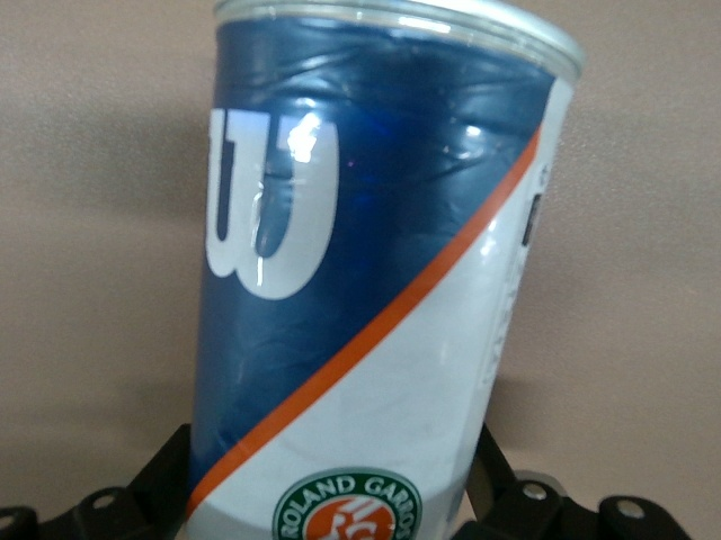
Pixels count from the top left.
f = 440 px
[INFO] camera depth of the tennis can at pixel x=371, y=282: 8cm
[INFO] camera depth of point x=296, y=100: 8cm
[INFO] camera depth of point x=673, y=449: 16cm
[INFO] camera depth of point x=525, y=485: 11cm
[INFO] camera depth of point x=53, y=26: 13cm
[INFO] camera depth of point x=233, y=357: 9cm
